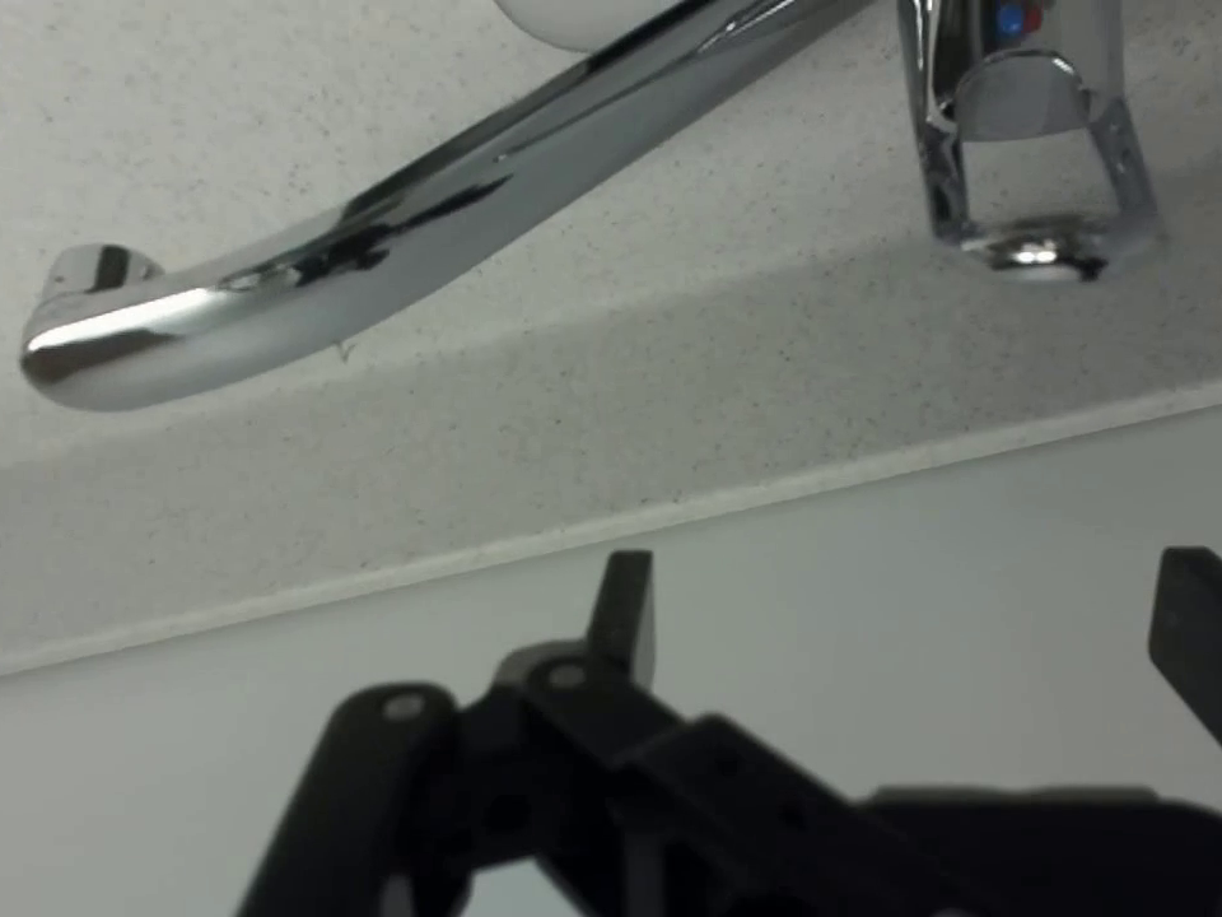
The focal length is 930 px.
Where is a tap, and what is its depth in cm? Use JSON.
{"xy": [147, 335], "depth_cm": 17.3}
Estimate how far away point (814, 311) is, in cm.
35.6
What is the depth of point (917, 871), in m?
0.07
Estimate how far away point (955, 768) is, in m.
0.25
